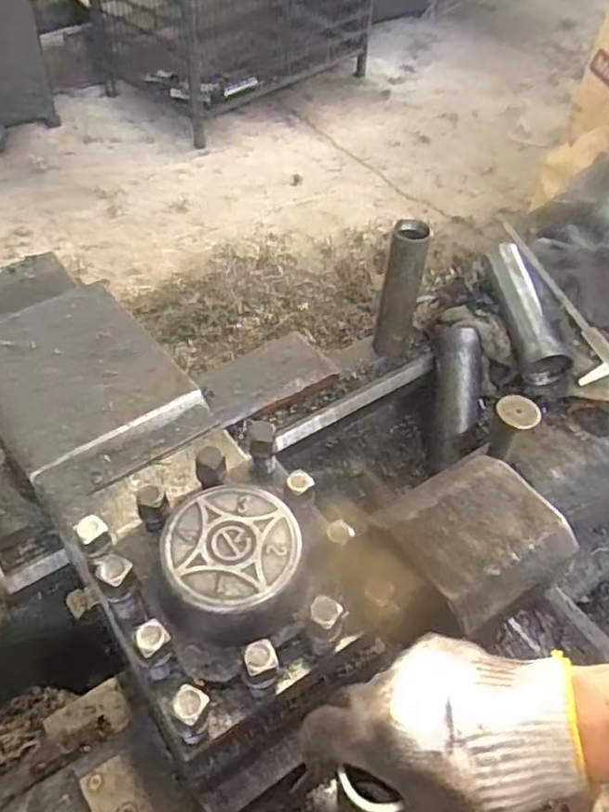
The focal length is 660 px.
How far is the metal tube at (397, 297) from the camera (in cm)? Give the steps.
Edges: (414, 219), (386, 358)
Actual size ≈ 17.3 cm
Size in the image = √((414 − 386)² + (358 − 219)²) = 142 px
Depth = focal length × actual size / size in the image = 660 × 17.3 / 142 = 80.4 cm
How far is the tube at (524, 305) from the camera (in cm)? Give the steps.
Edges: (506, 241), (552, 384)
Actual size ≈ 18.6 cm
Size in the image = √((552 − 506)² + (384 − 241)²) = 150 px
Depth = focal length × actual size / size in the image = 660 × 18.6 / 150 = 81.8 cm
